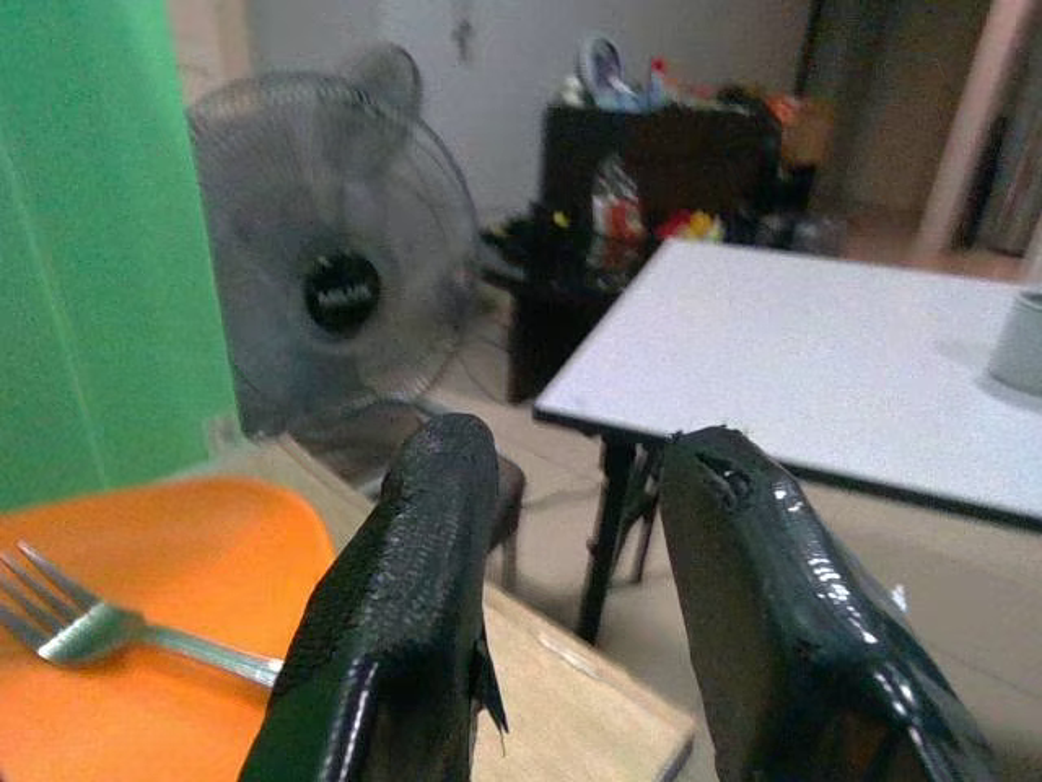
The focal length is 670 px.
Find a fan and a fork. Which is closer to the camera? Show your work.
Fan: pixel (342, 220), depth ≈ 71.6 cm
Fork: pixel (74, 628), depth ≈ 22.9 cm
Comparison: 22.9 < 71.6
Closer to the camera: fork
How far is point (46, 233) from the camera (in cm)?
32.5
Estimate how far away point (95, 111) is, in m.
0.326
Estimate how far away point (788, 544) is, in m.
0.066
